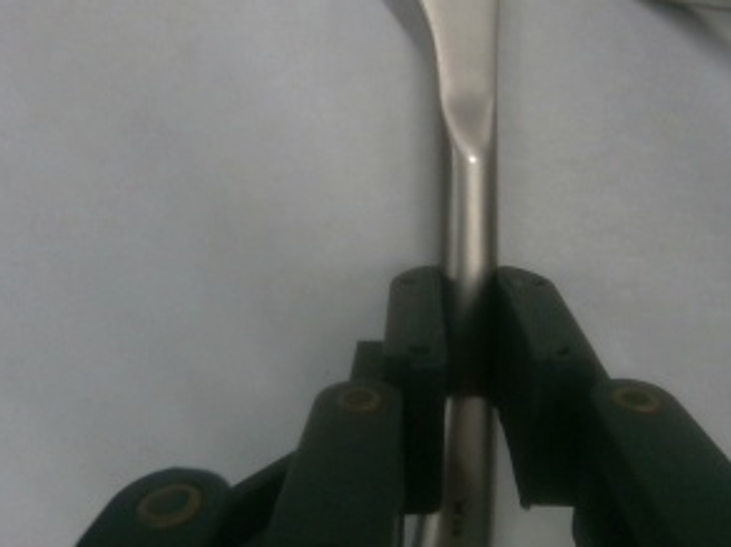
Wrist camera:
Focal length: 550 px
the handle located at x=471, y=212 depth from viewpoint = 3.6 inches.
the spot at x=486, y=159 distance from lens = 3.7 inches.
foreground pick, the spot at x=217, y=525 vs the spot at x=315, y=332 = The spot at x=217, y=525.
